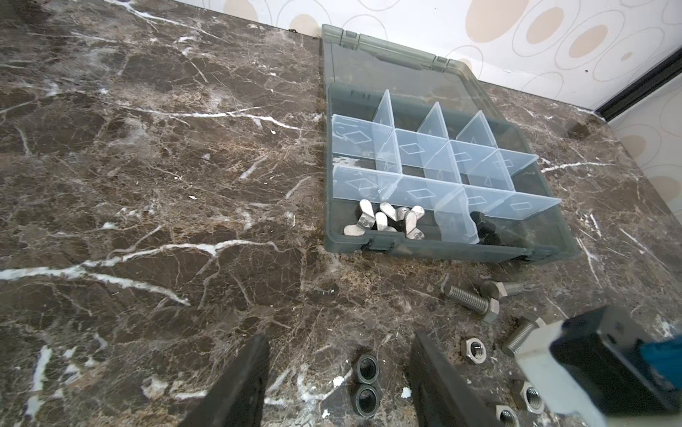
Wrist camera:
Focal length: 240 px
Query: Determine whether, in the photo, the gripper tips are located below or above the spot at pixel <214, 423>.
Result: above
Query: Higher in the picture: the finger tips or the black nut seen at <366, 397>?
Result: the finger tips
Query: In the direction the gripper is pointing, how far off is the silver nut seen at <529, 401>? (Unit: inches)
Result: 2.7
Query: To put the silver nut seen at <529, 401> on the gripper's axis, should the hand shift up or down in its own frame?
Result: down
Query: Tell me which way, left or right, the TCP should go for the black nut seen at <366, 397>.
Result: right
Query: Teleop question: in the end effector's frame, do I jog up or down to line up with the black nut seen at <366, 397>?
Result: down
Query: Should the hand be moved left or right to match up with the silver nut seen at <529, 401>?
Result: right
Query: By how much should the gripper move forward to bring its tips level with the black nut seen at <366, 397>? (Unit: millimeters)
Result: 52
